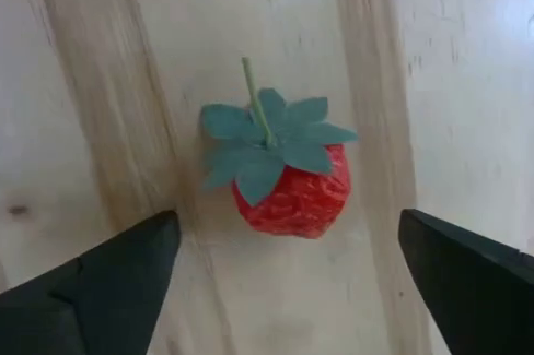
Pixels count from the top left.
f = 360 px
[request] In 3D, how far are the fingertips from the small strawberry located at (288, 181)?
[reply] 0.8 in
